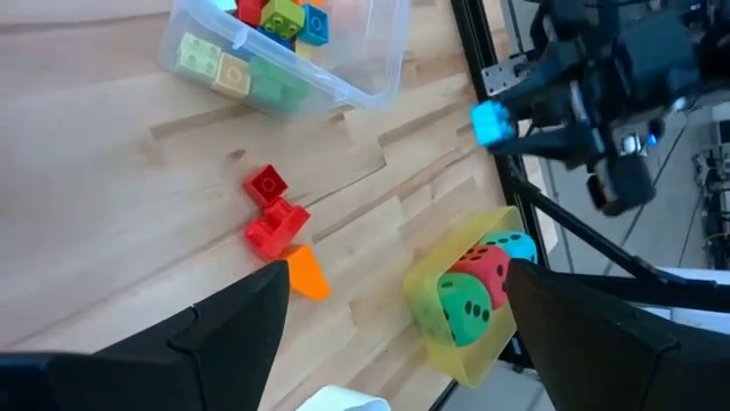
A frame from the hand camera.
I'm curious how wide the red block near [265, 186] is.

36 mm

